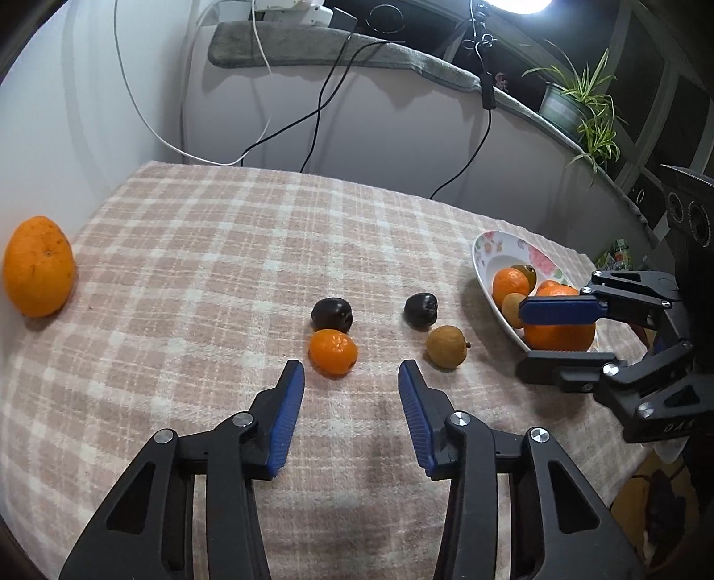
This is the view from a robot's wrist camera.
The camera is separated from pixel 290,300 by 0.182 metres.
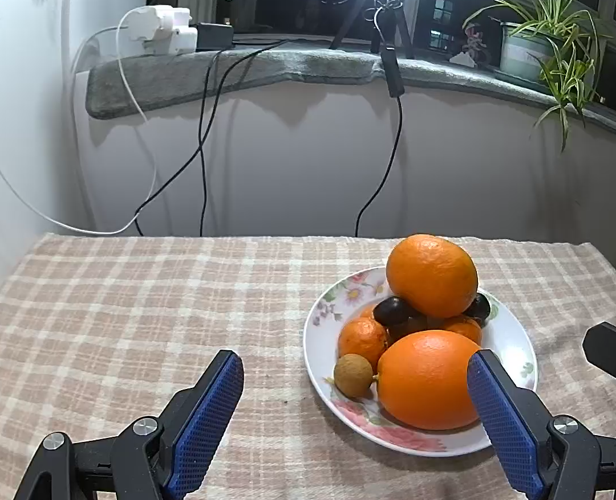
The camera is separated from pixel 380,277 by 0.300 metres.
